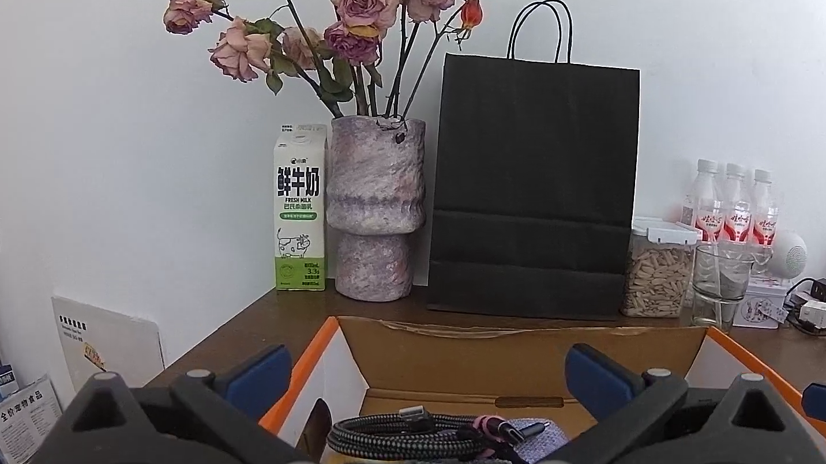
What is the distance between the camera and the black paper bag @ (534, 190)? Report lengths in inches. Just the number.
20.5
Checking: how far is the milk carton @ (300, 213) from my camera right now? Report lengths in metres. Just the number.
0.575
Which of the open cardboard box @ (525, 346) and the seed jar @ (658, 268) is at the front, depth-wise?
open cardboard box
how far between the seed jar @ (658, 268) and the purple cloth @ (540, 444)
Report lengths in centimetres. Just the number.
40.0
